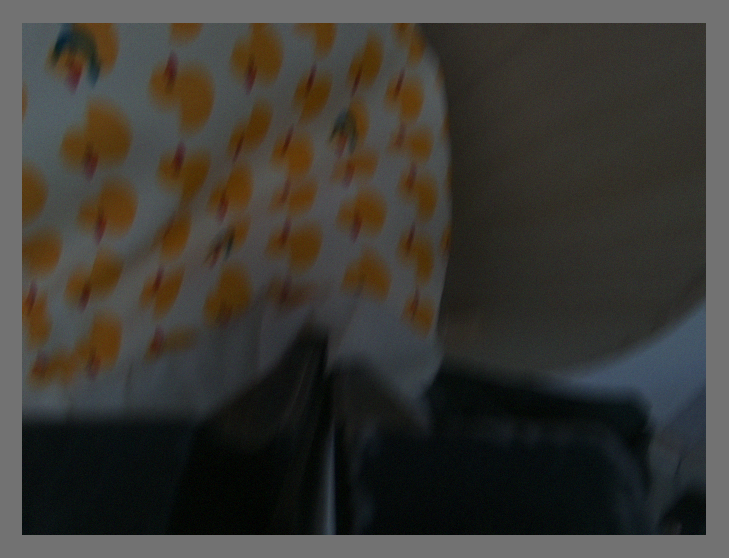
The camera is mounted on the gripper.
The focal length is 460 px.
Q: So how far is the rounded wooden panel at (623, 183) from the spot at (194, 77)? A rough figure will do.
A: approximately 13 cm
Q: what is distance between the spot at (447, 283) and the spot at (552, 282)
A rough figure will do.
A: approximately 7 cm
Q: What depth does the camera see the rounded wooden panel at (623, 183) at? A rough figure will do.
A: approximately 14 cm
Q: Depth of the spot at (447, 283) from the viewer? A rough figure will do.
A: approximately 24 cm
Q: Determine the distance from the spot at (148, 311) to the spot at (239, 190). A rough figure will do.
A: approximately 5 cm
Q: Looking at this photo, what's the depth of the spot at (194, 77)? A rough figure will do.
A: approximately 12 cm
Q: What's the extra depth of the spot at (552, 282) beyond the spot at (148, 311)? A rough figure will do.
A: approximately 3 cm
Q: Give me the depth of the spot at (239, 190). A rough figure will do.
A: approximately 15 cm
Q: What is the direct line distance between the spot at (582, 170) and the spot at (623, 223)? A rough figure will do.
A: approximately 2 cm
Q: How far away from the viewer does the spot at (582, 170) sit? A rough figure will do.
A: approximately 15 cm
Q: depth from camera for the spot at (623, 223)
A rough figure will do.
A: approximately 14 cm
